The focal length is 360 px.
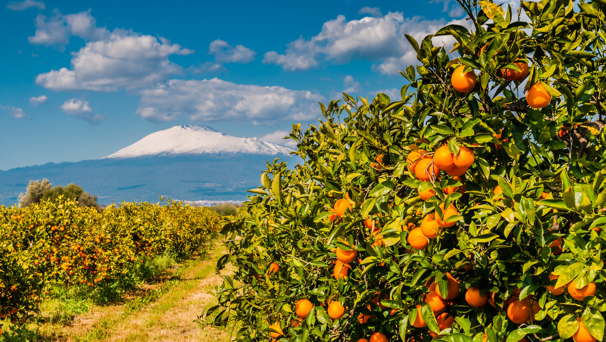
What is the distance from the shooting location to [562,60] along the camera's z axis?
118 cm

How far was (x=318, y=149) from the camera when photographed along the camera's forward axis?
9.61 ft

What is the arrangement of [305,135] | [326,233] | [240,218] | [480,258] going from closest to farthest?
1. [480,258]
2. [326,233]
3. [240,218]
4. [305,135]

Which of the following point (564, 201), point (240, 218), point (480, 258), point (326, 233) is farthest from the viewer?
point (240, 218)

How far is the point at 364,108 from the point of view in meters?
2.17

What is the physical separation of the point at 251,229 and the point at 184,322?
5283mm

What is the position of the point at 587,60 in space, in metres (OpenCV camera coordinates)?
(1.14, -0.44, 1.43)

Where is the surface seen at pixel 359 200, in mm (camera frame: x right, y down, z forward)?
(240, 126, 1514)

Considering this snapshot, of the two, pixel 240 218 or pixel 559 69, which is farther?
pixel 240 218

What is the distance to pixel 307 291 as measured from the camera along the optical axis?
193cm

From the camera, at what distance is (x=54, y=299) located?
7090 millimetres

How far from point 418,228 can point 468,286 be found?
9.9 inches

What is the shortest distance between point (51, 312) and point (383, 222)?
23.6ft

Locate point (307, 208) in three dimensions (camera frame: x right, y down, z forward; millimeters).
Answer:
(22, 193, 1825)

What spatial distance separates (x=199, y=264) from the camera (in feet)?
43.6

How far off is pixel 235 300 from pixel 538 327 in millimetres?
1601

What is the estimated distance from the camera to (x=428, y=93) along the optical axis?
1.35 metres

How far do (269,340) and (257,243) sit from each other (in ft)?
1.90

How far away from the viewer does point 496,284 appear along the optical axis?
127 cm

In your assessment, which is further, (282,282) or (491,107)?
(282,282)

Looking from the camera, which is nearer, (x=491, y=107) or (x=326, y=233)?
(x=491, y=107)

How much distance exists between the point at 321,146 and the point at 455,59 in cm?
167

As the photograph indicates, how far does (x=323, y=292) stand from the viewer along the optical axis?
1.75m
